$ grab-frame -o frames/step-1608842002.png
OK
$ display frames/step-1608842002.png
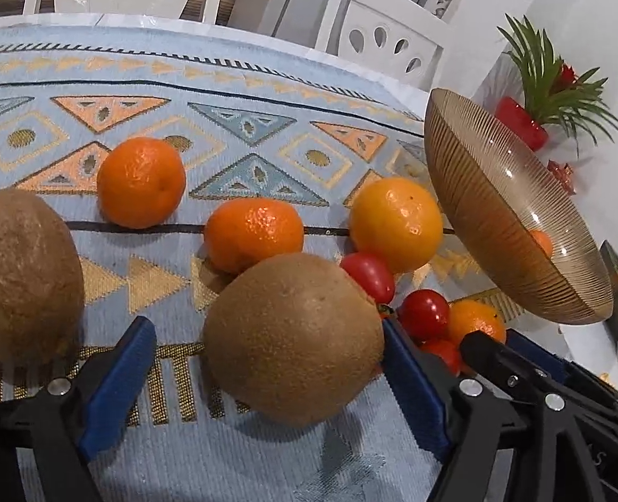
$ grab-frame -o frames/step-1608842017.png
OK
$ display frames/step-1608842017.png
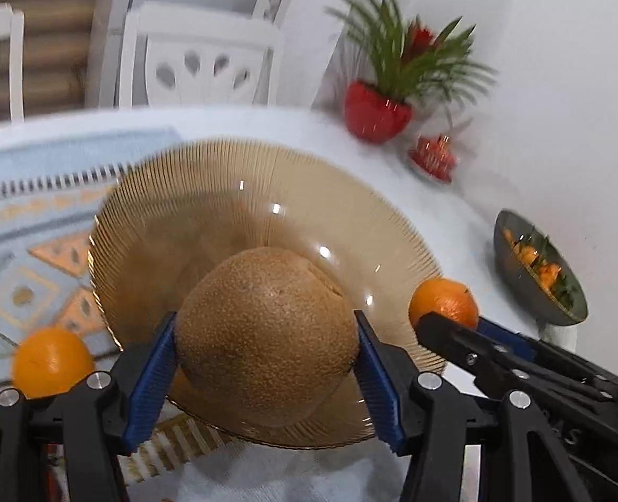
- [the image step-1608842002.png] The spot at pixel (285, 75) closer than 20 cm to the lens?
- Nope
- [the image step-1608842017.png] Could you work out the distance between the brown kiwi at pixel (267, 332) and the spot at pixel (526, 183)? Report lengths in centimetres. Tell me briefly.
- approx 72.0 cm
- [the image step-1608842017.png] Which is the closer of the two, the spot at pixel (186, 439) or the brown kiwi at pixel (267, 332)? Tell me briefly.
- the brown kiwi at pixel (267, 332)
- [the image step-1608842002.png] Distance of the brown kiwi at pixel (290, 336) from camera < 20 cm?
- Yep
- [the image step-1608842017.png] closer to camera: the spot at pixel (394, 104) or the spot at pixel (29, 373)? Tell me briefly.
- The spot at pixel (29, 373) is the nearer one.
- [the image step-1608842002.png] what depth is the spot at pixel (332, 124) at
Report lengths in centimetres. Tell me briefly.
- Maybe 27.0 cm.
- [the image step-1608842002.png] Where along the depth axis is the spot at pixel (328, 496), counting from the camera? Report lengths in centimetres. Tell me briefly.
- Its depth is about 10.5 cm.
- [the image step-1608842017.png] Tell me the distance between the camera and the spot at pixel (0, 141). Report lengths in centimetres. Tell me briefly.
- 26.9 cm or so.
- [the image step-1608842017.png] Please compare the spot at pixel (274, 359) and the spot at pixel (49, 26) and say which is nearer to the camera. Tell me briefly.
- That's the spot at pixel (274, 359).
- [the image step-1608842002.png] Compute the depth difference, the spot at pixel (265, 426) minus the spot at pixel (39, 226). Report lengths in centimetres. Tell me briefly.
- Roughly 3.9 cm farther from the camera.
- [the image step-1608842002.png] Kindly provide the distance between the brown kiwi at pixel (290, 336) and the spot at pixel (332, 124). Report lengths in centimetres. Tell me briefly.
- approx 22.6 cm
